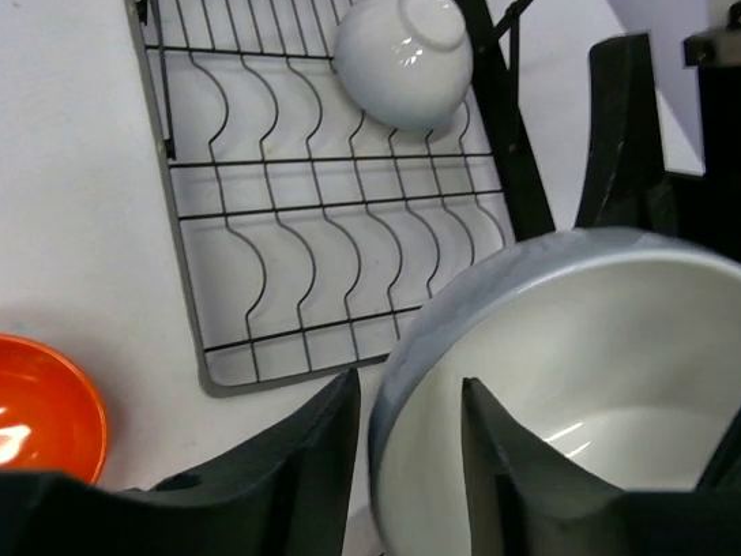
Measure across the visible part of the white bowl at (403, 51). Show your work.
Real size ≈ 11.0 cm
Edge pixels: (334, 62), (471, 62)
Size in the image = 471 − 334 = 137 px
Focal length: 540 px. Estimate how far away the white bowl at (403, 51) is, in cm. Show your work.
Depth = focal length × real size / size in the image = 540 × 11.0 / 137 = 43.4 cm
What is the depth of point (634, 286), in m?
0.12
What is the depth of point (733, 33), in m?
0.15
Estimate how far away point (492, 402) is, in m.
0.12
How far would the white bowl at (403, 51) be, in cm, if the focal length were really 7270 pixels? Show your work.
Depth = focal length × real size / size in the image = 7270 × 11.0 / 137 = 583.7 cm
